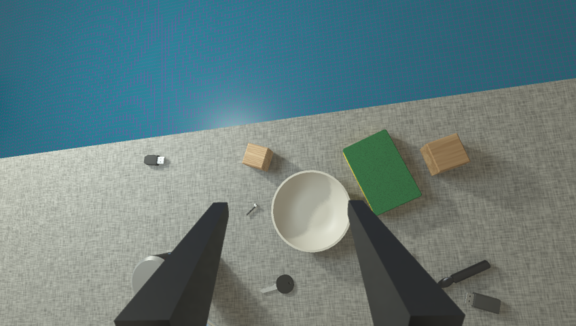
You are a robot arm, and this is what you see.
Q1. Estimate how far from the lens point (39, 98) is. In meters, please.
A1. 1.407 meters.

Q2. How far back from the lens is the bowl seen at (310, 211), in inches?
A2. 17.9 inches.

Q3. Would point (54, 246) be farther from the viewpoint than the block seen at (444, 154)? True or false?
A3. True.

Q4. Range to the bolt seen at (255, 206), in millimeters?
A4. 471 millimeters.

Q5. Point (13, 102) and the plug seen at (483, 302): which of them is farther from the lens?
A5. Point (13, 102).

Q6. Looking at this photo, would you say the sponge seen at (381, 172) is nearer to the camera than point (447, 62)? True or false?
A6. True.

